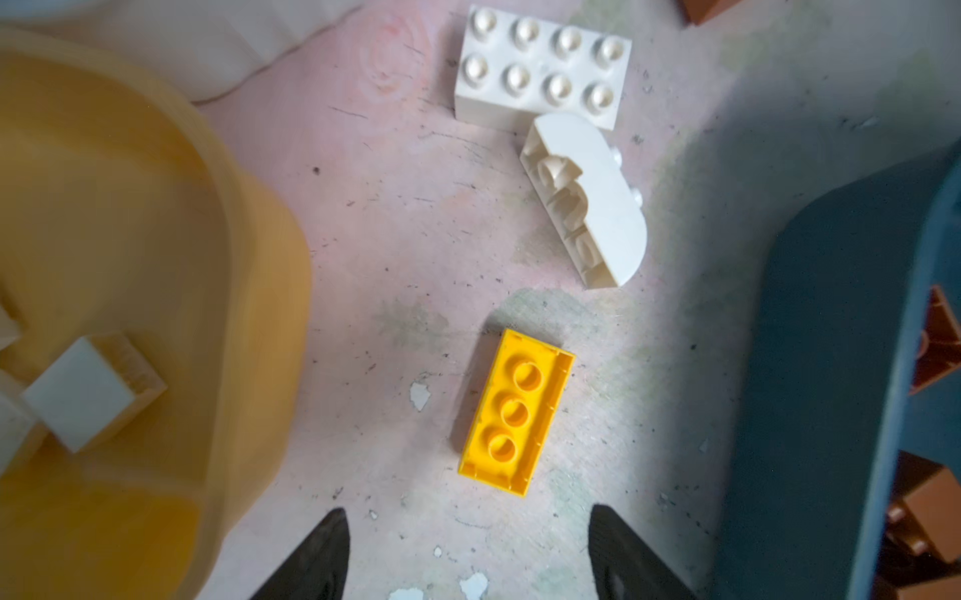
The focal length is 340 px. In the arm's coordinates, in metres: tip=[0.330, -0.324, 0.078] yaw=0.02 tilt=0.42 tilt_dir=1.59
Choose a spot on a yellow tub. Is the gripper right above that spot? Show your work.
Yellow tub: at (148, 242)
Going straight down, the gripper lands at: (466, 440)
Offset right in the picture ≈ -0.140 m
Offset up in the picture ≈ 0.083 m
Picture right, in the arm's axes = (cos(yaw), sin(yaw)) = (cos(0.02), sin(0.02)) = (1.000, 0.020)
Picture up, in the arm's axes = (-sin(yaw), cos(yaw)) = (-0.020, 1.000)
Move = offset right × picture right + offset up × picture up = -0.140 × (1.000, 0.020) + 0.083 × (-0.020, 1.000) = (-0.142, 0.080) m
New position = tip + move = (0.330, -0.324) + (-0.142, 0.080) = (0.188, -0.244) m
Distance to move = √((-0.142)² + 0.080²) = 0.163 m
Lined up (within 0.02 m)? 0.163 ≥ 0.02, so no
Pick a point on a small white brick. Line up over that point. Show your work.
Small white brick: at (101, 382)
Going straight down, the gripper lands at: (466, 440)
Offset right in the picture ≈ -0.148 m
Offset up in the picture ≈ 0.028 m
Picture right, in the arm's axes = (cos(yaw), sin(yaw)) = (cos(0.02), sin(0.02)) = (1.000, 0.020)
Picture up, in the arm's axes = (-sin(yaw), cos(yaw)) = (-0.020, 1.000)
Move = offset right × picture right + offset up × picture up = -0.148 × (1.000, 0.020) + 0.028 × (-0.020, 1.000) = (-0.149, 0.025) m
New position = tip + move = (0.330, -0.324) + (-0.149, 0.025) = (0.181, -0.299) m
Distance to move = √((-0.149)² + 0.025²) = 0.151 m
Lined up already (within 0.02 m)? 0.151 ≥ 0.02, so no
